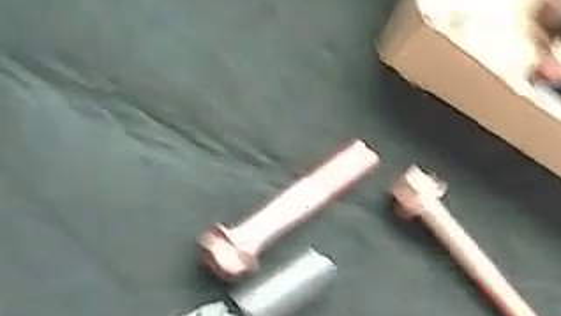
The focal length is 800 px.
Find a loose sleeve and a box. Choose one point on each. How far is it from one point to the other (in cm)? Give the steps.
Loose sleeve: at (286, 283), depth: about 26.1 cm
Box: at (452, 60), depth: about 27.0 cm
Difference across the image: about 9.3 cm
Depth difference = 27.0 - 26.1 = 0.9 cm
Total distance = sqrt(difference across the image^2 + depth difference^2) = sqrt(9.3^2 + 0.9^2) = 9.3 cm
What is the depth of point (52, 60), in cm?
26.6
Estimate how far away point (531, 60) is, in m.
0.306
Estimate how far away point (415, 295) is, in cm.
28.9
